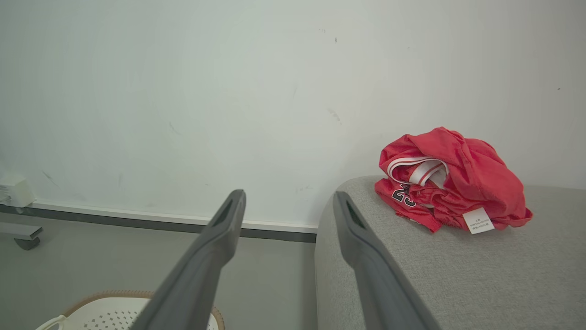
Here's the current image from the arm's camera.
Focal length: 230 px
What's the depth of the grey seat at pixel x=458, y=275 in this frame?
247 millimetres
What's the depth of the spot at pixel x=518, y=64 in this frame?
473 millimetres
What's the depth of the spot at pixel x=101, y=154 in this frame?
649 millimetres
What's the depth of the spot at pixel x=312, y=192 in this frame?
674 millimetres
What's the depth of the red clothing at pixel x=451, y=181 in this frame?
297 millimetres
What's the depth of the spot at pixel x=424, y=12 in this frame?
443 millimetres
